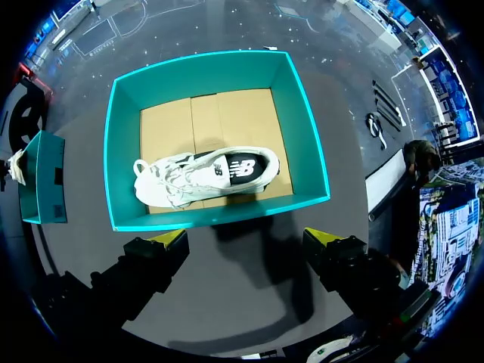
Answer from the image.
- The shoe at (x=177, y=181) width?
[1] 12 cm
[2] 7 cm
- 2
